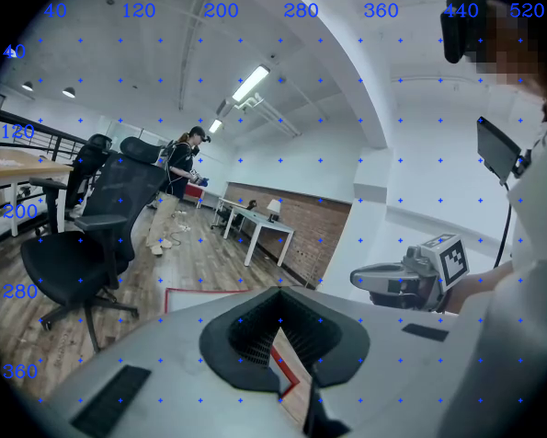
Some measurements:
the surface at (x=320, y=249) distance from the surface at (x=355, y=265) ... 0.7 m
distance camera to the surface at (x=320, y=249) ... 2.1 m
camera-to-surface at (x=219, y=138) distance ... 5.2 m
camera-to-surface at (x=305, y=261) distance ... 2.2 m
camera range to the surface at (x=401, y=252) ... 1.2 m
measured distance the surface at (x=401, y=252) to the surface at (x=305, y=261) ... 1.4 m
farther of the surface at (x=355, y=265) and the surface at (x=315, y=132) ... the surface at (x=315, y=132)
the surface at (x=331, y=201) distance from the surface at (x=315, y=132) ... 1.6 m
